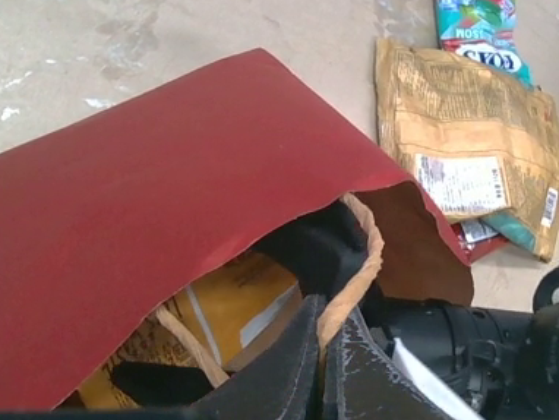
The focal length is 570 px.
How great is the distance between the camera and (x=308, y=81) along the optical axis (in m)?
0.555

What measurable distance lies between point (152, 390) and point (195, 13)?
353 millimetres

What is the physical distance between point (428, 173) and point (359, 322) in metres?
0.451

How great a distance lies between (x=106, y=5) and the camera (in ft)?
1.597

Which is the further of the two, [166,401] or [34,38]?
[34,38]

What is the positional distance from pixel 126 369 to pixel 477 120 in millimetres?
438

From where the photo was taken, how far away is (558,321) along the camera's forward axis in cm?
19.9

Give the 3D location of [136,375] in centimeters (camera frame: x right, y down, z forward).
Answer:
(-6.7, 7.9, 28.3)

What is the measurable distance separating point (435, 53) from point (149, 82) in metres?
0.297

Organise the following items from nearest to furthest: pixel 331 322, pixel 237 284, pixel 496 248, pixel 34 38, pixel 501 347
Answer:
pixel 331 322
pixel 501 347
pixel 237 284
pixel 34 38
pixel 496 248

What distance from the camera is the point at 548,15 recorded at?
0.727 meters

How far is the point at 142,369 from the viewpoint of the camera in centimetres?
28.7

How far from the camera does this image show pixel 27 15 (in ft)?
1.512

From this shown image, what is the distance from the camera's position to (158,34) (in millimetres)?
501

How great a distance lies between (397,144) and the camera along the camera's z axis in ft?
1.820

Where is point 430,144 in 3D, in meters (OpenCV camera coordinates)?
(0.153, -0.067, 0.561)

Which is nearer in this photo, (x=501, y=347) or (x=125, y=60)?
(x=501, y=347)

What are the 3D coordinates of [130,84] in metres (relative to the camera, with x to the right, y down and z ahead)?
(-0.120, -0.103, 0.486)

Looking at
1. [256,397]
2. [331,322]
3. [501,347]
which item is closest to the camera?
[256,397]

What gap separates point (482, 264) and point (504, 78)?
21.1cm

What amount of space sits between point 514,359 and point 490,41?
1.654 feet

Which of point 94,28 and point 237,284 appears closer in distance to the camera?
point 237,284

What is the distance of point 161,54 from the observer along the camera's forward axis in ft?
1.639
